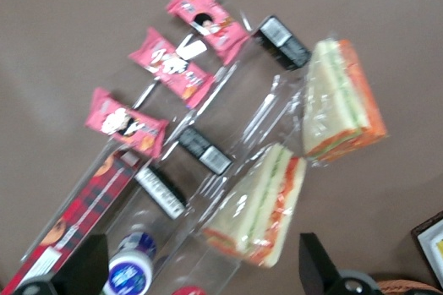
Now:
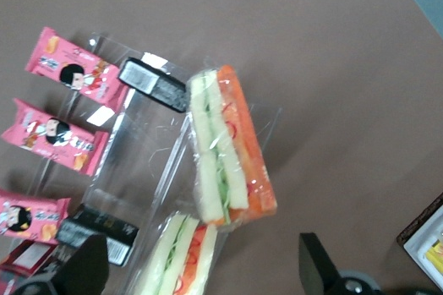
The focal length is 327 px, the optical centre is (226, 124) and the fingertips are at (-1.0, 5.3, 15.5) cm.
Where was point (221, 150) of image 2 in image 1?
[348, 90]
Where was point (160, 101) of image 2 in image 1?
[283, 55]
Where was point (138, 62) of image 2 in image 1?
[278, 20]
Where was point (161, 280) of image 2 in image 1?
[269, 182]
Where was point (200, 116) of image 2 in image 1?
[329, 67]
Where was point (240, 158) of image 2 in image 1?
[361, 99]
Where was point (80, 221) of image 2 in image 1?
[197, 132]
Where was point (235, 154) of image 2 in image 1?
[358, 95]
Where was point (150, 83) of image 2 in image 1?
[283, 38]
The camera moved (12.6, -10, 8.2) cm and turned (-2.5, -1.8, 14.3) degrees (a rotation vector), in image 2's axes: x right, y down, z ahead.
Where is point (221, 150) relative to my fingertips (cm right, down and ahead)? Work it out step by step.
In image 1: (348, 90)
Lens distortion: small
With the camera's turn undone = (348, 90) rotated by (2.5, 1.8, -14.3) degrees = (346, 44)
Parallax in x = 346 - 221 = 125 px
Pixels from centre = 346 - 226 = 120 px
Depth = (focal length * move right - pixels from centre * move ahead) / parallax = (327 * 12.6 - 120 * 8.2) / 125 = (4120.2 - 984) / 125 = 3136.2 / 125 = 25.1 cm
Right of the camera = (x - centre x) * depth / focal length = (221 - 226) * 25.1 / 327 = -0.4 cm
Down from the camera = (y - centre y) * depth / focal length = (150 - 124) * 25.1 / 327 = 2.0 cm
From the fingertips = (right, down, depth) - fingertips = (-0.4, 2.0, 25.1) - (-1.0, 5.3, 15.5) = (0.6, -3.3, 9.6) cm
Would the fingertips close on that exact spot? no
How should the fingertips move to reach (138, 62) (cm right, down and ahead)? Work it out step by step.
In image 1: (278, 20)
Lens distortion: small
With the camera's turn undone = (278, 20) rotated by (2.5, 1.8, -14.3) degrees = (260, -7)
Parallax in x = 260 - 138 = 122 px
Pixels from centre = 260 - 226 = 34 px
Depth = (focal length * move right - pixels from centre * move ahead) / parallax = (327 * 12.6 - 34 * 8.2) / 122 = (4120.2 - 278.8) / 122 = 3841.4 / 122 = 31.5 cm
Right of the camera = (x - centre x) * depth / focal length = (138 - 226) * 31.5 / 327 = -8.5 cm
Down from the camera = (y - centre y) * depth / focal length = (62 - 124) * 31.5 / 327 = -6.0 cm
From the fingertips = (right, down, depth) - fingertips = (-8.5, -6.0, 31.5) - (-1.0, 5.3, 15.5) = (-7.5, -11.3, 16.0) cm
Would the fingertips close on that exact spot? no
